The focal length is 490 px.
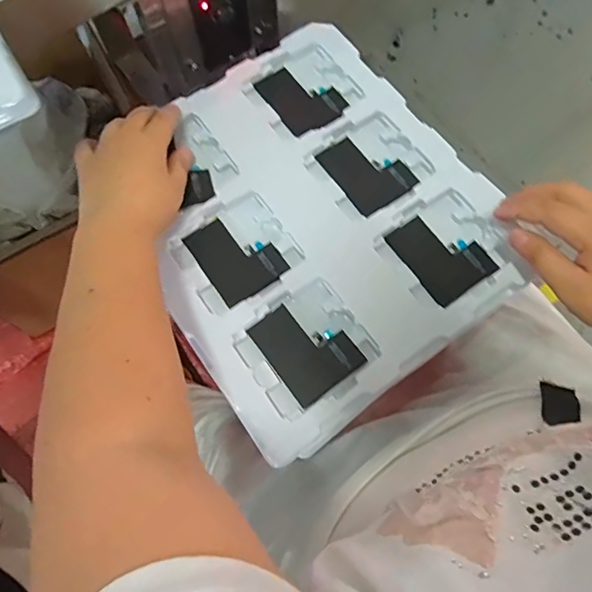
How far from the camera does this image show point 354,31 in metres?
1.263

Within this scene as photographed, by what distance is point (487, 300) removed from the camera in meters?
0.393

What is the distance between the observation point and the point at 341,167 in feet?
1.452

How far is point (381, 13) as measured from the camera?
4.198 feet

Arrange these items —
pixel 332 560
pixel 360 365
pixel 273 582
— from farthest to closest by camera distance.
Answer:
pixel 360 365 > pixel 332 560 > pixel 273 582

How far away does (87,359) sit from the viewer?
245 millimetres

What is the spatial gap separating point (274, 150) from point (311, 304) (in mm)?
145

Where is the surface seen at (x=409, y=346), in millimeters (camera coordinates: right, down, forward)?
(88, 39, 380)

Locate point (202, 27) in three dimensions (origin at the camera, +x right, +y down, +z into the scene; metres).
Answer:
(-0.094, -0.270, 0.498)

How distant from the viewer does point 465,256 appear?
0.413m

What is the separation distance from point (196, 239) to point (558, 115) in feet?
4.145

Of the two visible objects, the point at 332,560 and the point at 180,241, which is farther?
the point at 180,241

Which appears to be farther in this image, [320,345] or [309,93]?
[309,93]

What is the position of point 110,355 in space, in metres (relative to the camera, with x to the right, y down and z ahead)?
(-0.093, 0.030, 0.249)

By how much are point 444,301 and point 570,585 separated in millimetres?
257

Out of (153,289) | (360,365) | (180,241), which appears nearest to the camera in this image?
(153,289)

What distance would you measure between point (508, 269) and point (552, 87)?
1.156m

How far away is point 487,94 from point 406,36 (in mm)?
264

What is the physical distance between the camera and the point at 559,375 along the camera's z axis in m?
0.480

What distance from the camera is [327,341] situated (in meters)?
0.386

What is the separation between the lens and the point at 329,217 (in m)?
0.419

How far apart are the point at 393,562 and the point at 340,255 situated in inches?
10.18
